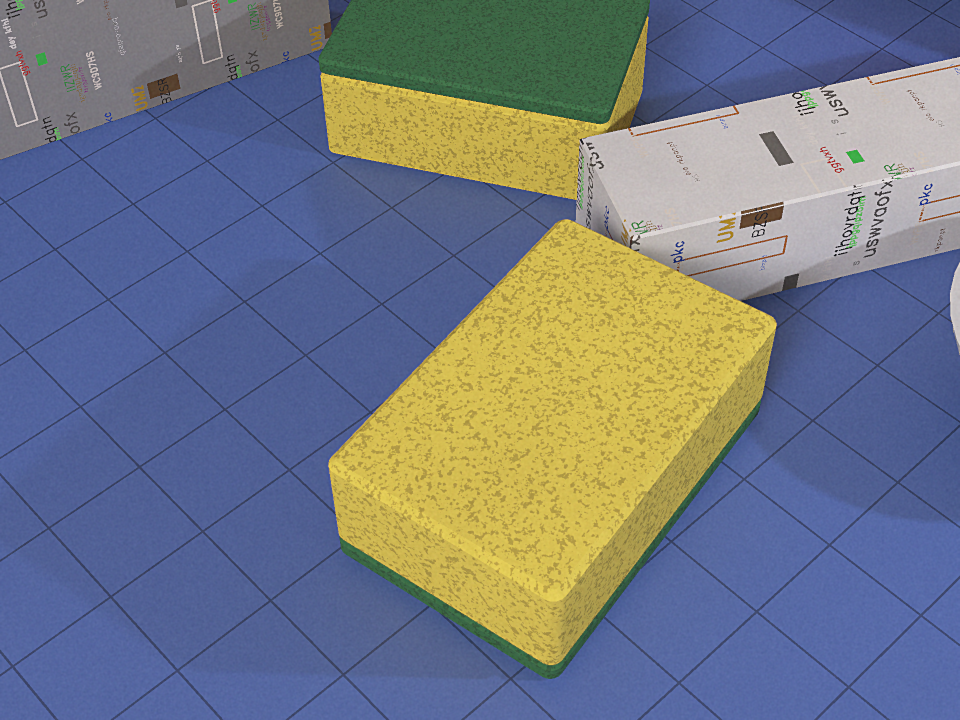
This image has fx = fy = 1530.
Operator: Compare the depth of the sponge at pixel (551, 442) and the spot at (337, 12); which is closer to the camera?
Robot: The sponge at pixel (551, 442)
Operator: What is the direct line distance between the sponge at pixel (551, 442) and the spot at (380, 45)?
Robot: Roughly 16.3 centimeters
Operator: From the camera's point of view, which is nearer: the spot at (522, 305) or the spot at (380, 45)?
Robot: The spot at (522, 305)
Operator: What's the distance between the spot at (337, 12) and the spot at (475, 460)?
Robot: Roughly 24.0 centimeters
